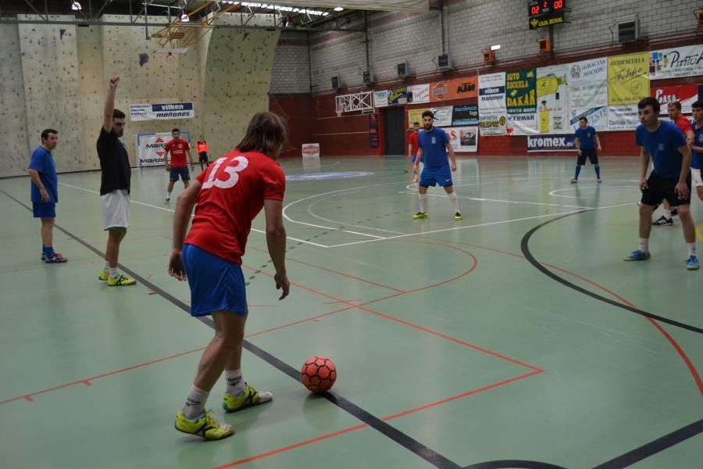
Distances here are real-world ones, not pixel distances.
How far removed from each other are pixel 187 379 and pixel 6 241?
9031mm

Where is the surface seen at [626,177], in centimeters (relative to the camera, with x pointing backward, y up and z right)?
(-1753, 161, 782)

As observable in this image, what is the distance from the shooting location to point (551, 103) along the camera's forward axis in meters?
28.5

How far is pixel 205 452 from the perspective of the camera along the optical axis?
3.52 metres

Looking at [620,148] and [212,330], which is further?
[620,148]

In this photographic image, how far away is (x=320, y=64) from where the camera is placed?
144ft

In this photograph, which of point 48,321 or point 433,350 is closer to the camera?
point 433,350

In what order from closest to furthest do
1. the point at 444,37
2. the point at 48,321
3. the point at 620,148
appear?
the point at 48,321 < the point at 620,148 < the point at 444,37

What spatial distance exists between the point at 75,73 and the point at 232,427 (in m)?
36.4

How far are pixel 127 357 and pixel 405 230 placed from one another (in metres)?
6.40

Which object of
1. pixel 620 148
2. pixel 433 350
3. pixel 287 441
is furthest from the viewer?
pixel 620 148

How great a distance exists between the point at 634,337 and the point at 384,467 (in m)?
2.82

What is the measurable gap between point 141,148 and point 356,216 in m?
28.6

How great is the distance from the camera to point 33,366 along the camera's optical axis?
16.5 feet

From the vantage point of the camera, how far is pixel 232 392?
13.3ft

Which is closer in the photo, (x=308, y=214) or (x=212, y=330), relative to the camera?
(x=212, y=330)

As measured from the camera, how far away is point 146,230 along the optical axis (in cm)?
1231

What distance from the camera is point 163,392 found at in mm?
4387

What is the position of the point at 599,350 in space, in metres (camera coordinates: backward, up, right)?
(-4.78, -0.90, 1.92)

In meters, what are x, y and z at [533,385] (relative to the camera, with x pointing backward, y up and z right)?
(-4.18, -1.02, 1.23)

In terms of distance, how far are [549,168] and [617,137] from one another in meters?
5.52

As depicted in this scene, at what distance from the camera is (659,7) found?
23.7 metres

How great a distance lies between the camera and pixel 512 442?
3.43m
